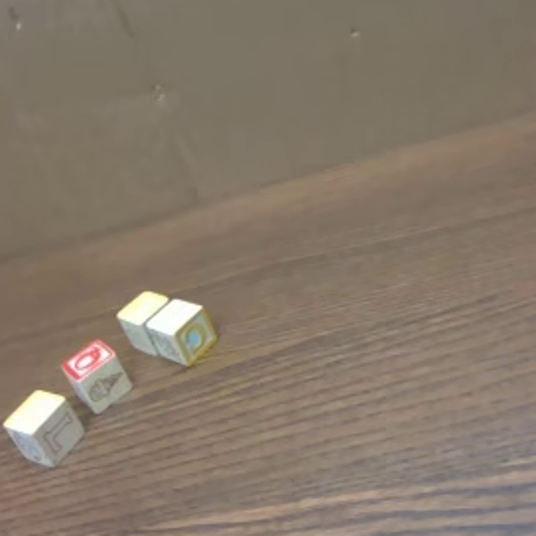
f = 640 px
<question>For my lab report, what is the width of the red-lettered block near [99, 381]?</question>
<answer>Best guess: 3.1 cm.</answer>
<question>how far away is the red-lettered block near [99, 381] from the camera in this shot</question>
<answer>The depth is 40.8 cm.</answer>
